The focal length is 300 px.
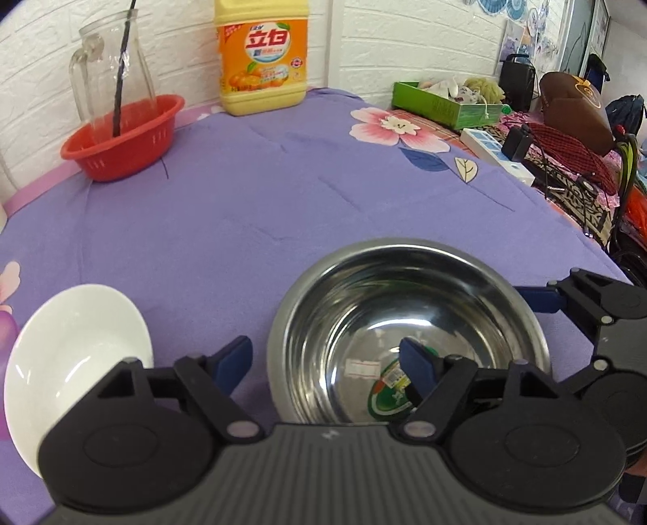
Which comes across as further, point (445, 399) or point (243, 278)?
point (243, 278)

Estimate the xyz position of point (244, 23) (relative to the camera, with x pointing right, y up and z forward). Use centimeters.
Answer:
(-12.6, 34.6, 30.7)

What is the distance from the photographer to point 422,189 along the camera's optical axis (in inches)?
11.55

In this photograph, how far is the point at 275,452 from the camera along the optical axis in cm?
5.3

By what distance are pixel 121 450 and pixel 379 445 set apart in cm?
5.7

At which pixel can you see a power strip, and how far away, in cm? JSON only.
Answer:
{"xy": [497, 154], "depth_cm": 51.6}

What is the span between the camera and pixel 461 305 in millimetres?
170

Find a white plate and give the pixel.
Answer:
(69,355)

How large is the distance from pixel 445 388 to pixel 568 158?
0.926 meters

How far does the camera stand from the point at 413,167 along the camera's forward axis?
32.0 cm

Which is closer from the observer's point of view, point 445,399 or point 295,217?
point 445,399

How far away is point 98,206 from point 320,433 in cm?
34.5

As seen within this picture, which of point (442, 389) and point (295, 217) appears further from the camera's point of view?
point (295, 217)

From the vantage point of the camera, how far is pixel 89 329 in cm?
13.2

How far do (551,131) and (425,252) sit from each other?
35.13 inches

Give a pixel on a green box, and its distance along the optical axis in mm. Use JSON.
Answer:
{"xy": [445, 101], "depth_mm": 607}

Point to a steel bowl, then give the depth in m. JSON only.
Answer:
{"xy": [409, 319], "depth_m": 0.177}

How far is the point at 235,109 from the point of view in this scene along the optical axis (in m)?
0.407

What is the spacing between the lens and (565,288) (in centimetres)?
15.2

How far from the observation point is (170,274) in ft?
0.672

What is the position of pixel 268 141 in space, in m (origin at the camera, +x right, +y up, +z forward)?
(-0.081, 0.159, 0.350)
